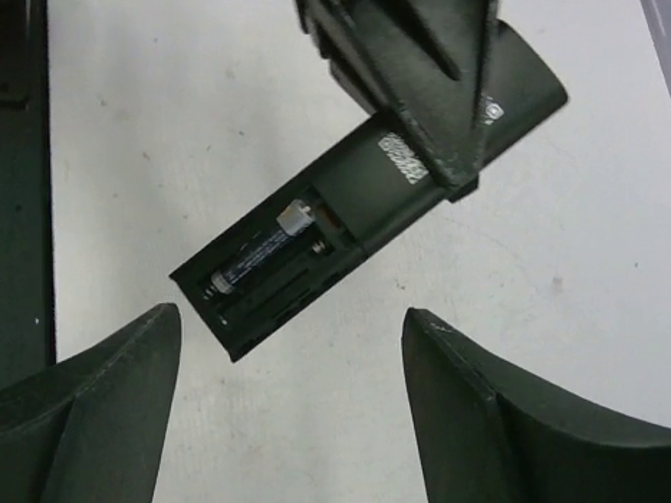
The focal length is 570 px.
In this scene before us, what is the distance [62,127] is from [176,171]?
0.09 m

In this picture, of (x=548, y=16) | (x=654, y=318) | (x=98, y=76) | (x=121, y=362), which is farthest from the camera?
(x=548, y=16)

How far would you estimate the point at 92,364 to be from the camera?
0.322ft

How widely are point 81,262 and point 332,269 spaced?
245mm

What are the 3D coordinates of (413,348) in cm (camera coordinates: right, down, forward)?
(1.9, 2.4, 14.0)

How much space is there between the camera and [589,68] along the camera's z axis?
667 millimetres

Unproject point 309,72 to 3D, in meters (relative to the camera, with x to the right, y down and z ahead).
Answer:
(-0.023, -0.157, 0.496)

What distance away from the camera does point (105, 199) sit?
1.284 feet

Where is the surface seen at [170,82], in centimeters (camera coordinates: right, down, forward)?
(-13.0, -13.3, 43.7)

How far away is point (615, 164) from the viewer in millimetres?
638

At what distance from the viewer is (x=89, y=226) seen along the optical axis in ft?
1.25

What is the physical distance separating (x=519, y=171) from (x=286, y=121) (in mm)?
245

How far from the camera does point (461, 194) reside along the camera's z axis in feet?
0.68

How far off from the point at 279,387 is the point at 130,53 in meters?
0.28

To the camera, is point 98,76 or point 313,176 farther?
point 98,76

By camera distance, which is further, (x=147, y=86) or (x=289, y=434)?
(x=147, y=86)

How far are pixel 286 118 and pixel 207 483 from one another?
288mm

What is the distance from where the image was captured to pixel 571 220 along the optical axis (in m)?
0.58

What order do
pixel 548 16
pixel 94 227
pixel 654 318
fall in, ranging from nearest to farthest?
pixel 94 227 → pixel 654 318 → pixel 548 16

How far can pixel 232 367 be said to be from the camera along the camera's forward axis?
39.7 cm

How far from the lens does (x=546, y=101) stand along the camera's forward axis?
0.650 feet

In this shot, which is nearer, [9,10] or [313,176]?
[313,176]

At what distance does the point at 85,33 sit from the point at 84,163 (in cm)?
10.8
